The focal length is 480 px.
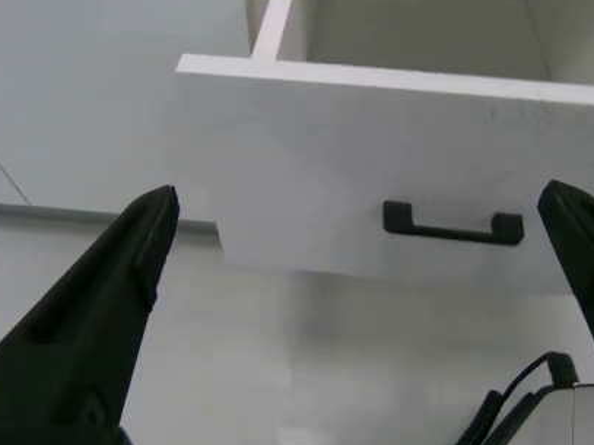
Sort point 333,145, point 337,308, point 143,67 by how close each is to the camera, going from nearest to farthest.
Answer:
point 333,145 < point 143,67 < point 337,308

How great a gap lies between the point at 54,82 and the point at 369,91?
42.5 cm

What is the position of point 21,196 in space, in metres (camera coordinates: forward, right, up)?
(0.724, -0.401, 0.038)

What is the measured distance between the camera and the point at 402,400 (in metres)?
0.644

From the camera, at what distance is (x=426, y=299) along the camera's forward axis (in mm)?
735

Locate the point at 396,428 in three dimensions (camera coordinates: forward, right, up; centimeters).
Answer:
(62.3, 13.2, -27.4)

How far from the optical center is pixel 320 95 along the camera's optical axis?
0.894 feet

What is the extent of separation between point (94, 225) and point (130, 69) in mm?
402

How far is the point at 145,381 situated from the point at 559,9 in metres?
0.701

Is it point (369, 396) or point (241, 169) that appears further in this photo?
point (369, 396)

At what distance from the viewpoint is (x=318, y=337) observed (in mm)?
700

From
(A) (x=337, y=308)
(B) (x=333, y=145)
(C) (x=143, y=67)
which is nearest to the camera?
(B) (x=333, y=145)

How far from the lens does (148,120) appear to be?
57.2 centimetres

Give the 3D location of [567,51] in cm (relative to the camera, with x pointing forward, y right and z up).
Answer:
(49.2, 28.8, 18.2)

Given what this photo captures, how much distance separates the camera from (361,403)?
2.110 ft

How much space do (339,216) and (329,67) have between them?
4.73 inches

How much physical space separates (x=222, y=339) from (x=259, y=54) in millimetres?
475

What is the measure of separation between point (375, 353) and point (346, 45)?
1.379 feet

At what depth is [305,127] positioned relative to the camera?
0.957 feet

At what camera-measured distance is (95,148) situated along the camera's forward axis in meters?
0.620

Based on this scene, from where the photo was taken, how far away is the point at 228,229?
386mm

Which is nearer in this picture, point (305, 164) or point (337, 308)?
point (305, 164)
